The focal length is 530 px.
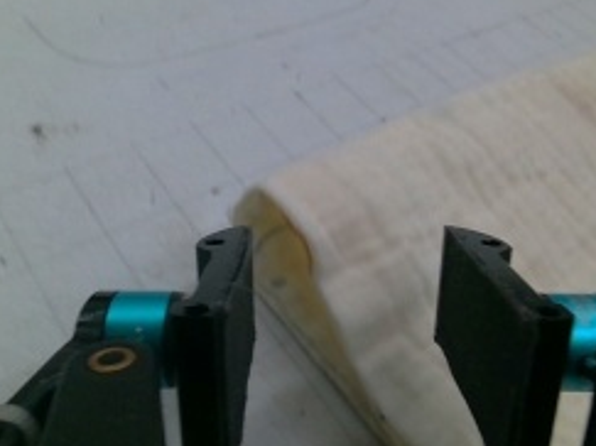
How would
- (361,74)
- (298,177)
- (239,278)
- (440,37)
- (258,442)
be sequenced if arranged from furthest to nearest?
(440,37)
(361,74)
(298,177)
(258,442)
(239,278)

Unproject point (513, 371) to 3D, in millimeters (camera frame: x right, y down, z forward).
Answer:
(30, 21, 73)

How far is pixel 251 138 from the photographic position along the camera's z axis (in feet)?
0.533

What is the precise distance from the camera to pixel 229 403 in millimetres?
75

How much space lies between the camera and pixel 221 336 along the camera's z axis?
7.2cm

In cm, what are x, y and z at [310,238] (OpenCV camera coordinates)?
(0.3, 0.4, 12.6)

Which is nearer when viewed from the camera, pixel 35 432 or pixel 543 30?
pixel 35 432

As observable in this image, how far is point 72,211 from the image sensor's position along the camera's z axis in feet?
0.433

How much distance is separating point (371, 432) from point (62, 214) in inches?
3.54

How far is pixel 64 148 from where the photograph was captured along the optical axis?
0.144 metres

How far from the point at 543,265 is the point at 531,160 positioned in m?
0.048

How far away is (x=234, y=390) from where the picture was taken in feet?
0.253

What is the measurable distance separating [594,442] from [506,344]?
0.016m

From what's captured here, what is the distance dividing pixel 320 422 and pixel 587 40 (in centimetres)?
24.0

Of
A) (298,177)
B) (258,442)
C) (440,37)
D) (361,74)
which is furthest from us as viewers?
(440,37)

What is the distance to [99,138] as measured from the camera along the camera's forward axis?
150 millimetres

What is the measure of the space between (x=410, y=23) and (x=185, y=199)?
14.2 centimetres

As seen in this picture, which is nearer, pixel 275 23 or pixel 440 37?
pixel 275 23

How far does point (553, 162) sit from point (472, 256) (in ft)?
0.391

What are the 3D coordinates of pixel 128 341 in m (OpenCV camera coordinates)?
(-0.023, 0.016, 0.070)

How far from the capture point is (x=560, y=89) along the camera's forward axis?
22.3 cm

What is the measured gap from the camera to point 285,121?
17.2cm

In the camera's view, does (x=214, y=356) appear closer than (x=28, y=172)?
Yes
